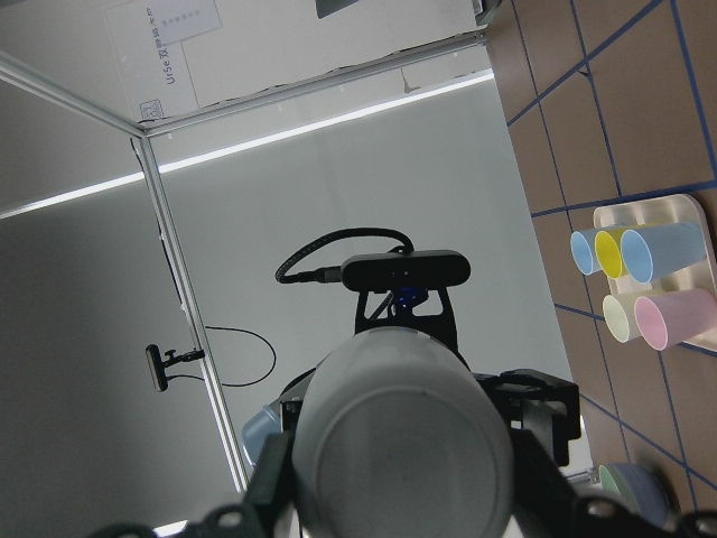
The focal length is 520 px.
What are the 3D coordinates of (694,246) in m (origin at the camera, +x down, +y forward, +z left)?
(-0.030, 0.680, -0.436)

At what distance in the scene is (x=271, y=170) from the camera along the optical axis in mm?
2391

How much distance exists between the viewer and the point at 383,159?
7.722 ft

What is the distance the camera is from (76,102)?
3.309 ft

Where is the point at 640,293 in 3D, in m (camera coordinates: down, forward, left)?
(0.037, 0.811, -0.435)

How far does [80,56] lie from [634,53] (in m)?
2.58

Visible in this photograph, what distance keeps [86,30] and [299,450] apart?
292.7 cm

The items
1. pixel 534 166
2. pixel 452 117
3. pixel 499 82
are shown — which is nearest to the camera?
pixel 534 166

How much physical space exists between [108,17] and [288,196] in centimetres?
123.0

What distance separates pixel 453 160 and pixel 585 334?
51.44 inches

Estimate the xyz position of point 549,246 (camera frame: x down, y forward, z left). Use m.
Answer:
(-0.056, 1.273, -0.461)

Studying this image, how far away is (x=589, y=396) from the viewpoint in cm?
127.5

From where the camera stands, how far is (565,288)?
4.099ft

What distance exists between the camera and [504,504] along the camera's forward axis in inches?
5.40

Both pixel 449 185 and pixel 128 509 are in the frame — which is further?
pixel 128 509

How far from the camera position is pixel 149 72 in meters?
2.48

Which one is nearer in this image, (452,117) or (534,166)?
(534,166)

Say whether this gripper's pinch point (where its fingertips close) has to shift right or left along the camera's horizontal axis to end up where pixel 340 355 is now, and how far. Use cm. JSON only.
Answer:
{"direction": "left", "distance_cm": 1.8}

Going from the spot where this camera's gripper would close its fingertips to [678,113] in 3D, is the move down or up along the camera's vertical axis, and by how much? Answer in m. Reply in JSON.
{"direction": "up", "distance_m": 0.259}

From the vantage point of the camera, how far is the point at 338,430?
13.7 cm

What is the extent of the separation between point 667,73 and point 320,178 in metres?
1.81

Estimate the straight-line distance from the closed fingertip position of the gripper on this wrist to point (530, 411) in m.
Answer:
0.13

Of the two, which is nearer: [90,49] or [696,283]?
[696,283]

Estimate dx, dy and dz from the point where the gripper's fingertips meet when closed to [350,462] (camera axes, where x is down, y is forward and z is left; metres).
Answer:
(-0.007, -0.024, 0.015)

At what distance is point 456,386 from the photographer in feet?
0.46

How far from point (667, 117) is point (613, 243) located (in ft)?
0.61

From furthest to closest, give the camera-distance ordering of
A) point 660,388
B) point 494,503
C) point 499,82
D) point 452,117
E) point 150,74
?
point 150,74
point 452,117
point 499,82
point 660,388
point 494,503
